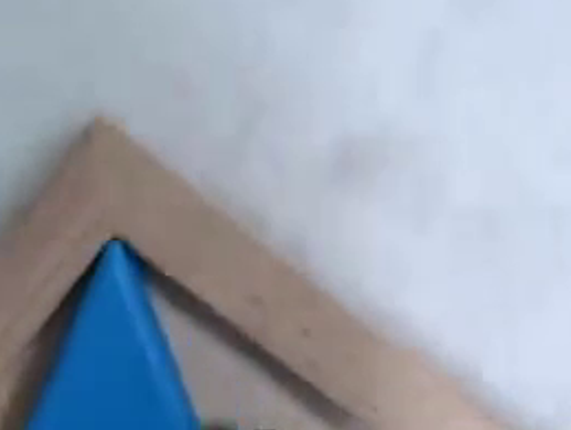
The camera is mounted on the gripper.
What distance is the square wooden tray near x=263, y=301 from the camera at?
0.114m

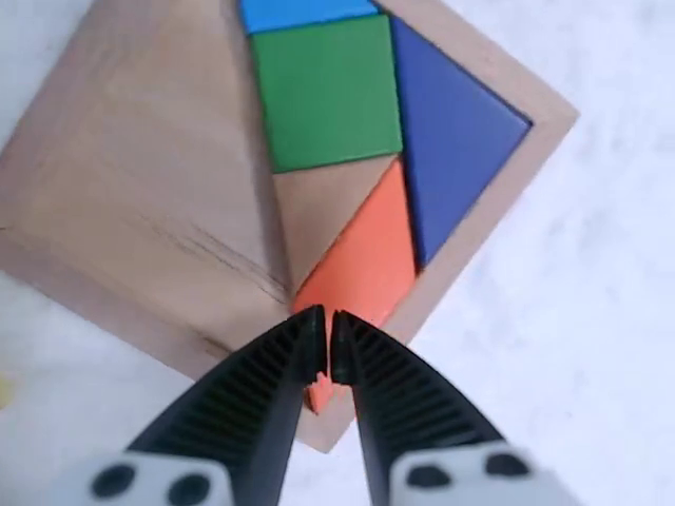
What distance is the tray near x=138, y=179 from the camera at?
0.130m

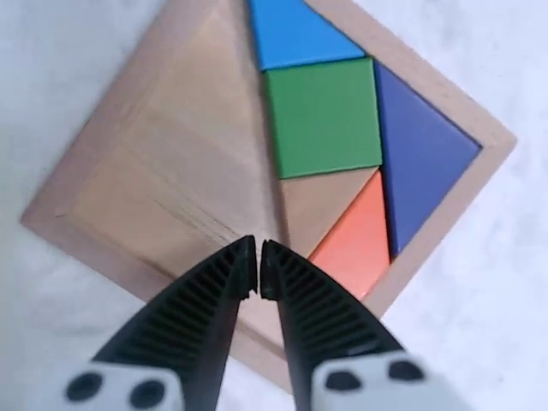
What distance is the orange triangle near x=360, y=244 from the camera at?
0.132m

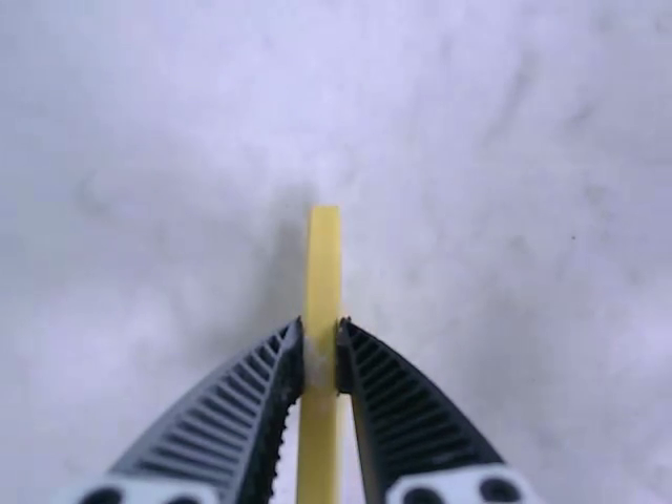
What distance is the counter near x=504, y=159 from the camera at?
0.145m

